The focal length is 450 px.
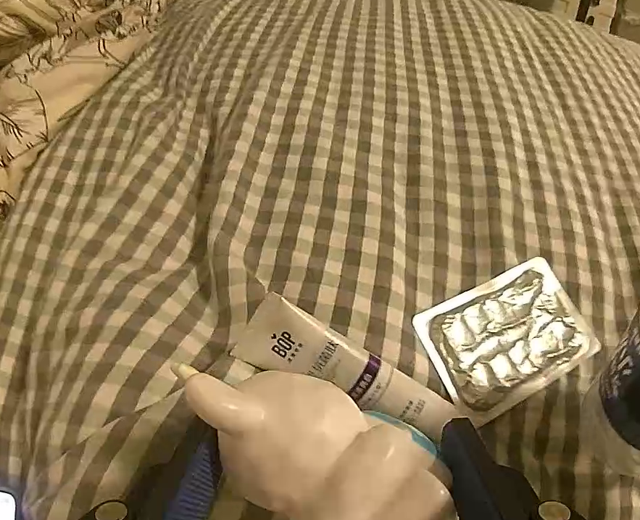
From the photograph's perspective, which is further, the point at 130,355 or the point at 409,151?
the point at 409,151

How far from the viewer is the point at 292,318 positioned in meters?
0.177

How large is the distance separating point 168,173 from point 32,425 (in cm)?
17.4

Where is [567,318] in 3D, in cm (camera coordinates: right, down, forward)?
(14.4, 3.0, 22.9)

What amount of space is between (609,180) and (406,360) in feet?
0.770

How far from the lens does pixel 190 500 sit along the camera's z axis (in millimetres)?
79

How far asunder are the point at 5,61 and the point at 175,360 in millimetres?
423

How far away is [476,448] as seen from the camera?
0.090m

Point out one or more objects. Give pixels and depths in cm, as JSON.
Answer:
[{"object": "foil blister pack", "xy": [504, 342], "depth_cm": 22.4}, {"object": "white rabbit figurine", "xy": [327, 469], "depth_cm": 8.7}, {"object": "white BOP tube", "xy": [334, 360], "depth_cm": 17.9}]

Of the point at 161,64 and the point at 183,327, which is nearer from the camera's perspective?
the point at 183,327

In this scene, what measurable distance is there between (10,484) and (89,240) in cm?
14.8

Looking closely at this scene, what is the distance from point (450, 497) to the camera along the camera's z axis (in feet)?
0.282

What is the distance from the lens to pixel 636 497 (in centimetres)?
16.7

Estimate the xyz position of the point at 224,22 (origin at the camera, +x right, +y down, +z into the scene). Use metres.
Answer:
(-0.109, -0.274, 0.451)

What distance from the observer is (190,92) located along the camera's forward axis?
14.02 inches

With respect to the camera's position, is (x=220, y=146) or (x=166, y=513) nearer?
(x=166, y=513)

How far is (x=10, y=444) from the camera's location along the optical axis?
0.193m

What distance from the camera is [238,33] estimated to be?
1.396ft
